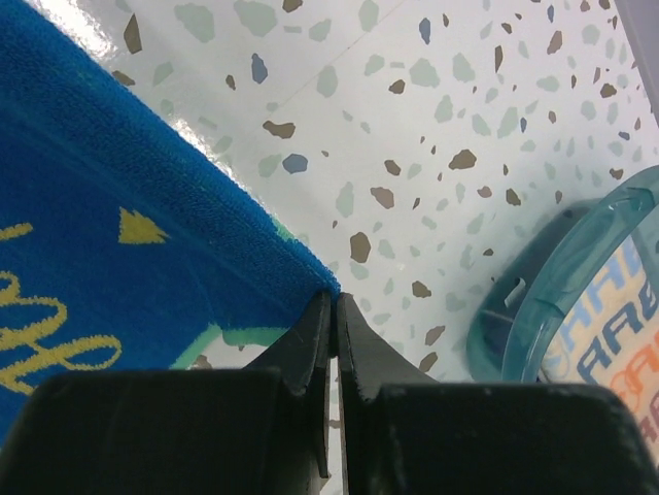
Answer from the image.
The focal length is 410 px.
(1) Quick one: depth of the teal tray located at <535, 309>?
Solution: Roughly 247 mm
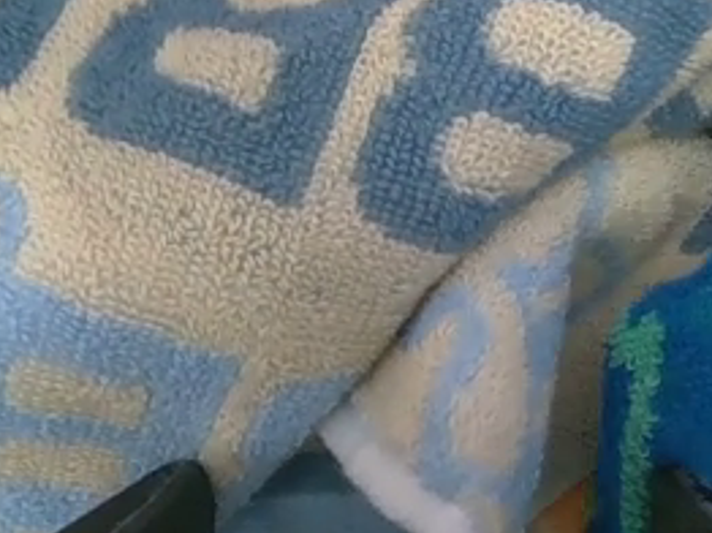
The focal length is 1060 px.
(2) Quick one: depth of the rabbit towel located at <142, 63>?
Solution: Roughly 137 mm
